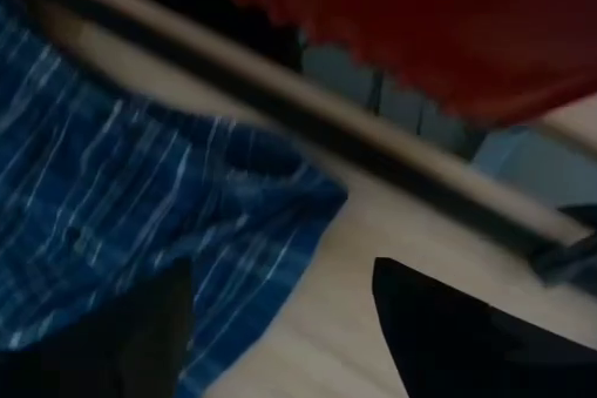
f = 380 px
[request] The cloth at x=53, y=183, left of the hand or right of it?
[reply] Left.
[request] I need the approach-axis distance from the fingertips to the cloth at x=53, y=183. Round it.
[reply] About 21 cm.
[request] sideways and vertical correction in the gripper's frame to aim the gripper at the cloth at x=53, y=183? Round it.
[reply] Left by 18 cm, down by 4 cm.
